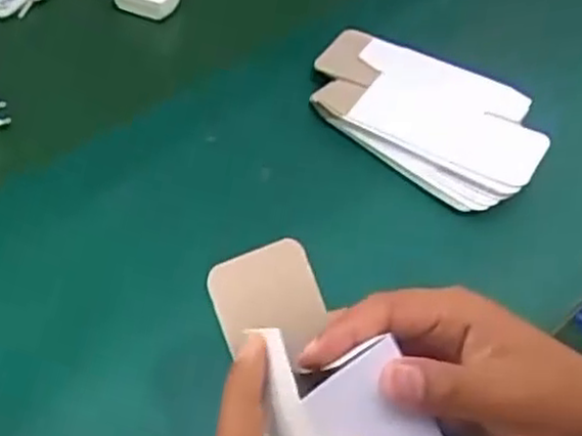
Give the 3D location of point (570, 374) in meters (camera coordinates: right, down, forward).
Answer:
(0.124, 0.070, 0.360)

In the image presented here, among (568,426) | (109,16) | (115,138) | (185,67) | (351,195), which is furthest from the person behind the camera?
(185,67)

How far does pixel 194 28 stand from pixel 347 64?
26.8 cm

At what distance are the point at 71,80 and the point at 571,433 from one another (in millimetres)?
734

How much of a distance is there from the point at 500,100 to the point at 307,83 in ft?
0.53

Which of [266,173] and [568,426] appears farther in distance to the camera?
[266,173]

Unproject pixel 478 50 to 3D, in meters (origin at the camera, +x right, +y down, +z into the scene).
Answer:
(0.223, -0.203, 0.924)

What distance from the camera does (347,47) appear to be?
0.67 m

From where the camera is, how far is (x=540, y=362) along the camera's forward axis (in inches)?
13.99

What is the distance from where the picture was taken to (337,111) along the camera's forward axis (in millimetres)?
623

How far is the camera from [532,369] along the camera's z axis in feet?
1.16

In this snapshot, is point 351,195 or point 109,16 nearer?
point 351,195

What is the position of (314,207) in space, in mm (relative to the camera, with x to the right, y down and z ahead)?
(19, -10, 627)

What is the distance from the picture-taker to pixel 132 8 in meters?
0.74

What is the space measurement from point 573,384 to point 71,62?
0.70 m

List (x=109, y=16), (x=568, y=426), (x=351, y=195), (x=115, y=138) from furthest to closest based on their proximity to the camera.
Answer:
(x=109, y=16), (x=351, y=195), (x=115, y=138), (x=568, y=426)

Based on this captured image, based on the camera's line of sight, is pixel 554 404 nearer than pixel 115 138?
Yes

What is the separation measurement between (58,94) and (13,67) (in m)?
0.07

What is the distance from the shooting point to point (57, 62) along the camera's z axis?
871 mm

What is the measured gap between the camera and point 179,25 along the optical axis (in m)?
0.86

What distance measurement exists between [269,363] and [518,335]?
125 millimetres

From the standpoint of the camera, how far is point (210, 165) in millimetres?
591

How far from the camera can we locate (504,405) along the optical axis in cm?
32.8
